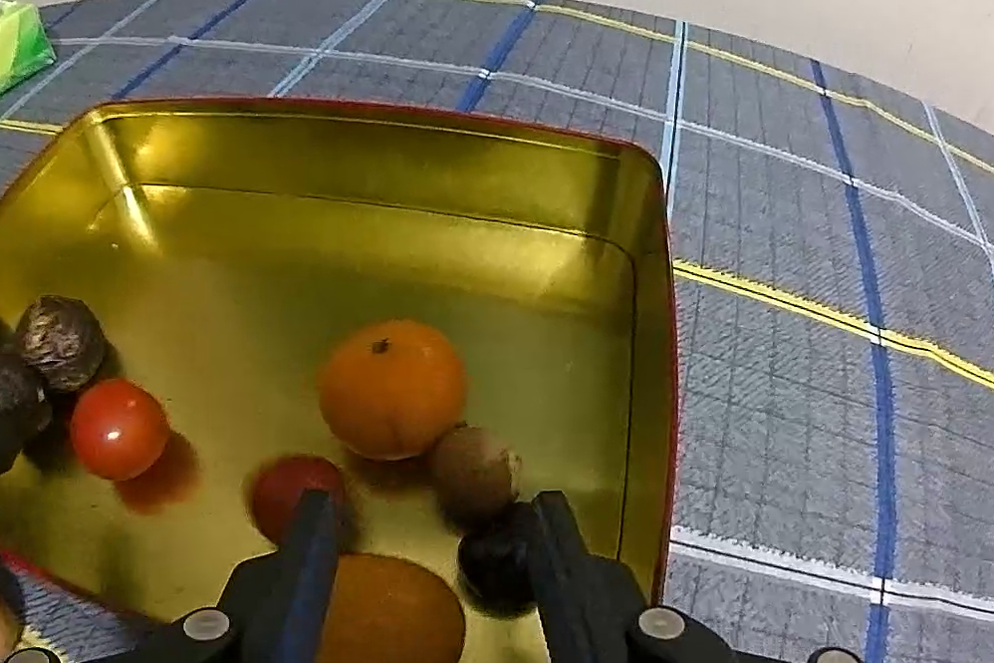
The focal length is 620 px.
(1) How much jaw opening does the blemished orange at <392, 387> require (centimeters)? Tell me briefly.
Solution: The blemished orange at <392, 387> is approximately 4.0 centimeters in width.
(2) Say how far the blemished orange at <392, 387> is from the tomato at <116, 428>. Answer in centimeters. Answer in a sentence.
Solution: The actual distance between the blemished orange at <392, 387> and the tomato at <116, 428> is close to 8.2 centimeters.
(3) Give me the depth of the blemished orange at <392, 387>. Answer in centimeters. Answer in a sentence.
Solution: Along the camera's viewing axis, the blemished orange at <392, 387> is 16.0 centimeters out.
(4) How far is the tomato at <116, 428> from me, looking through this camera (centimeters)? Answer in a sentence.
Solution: From the viewpoint of this photo, the tomato at <116, 428> is 16.1 centimeters away.
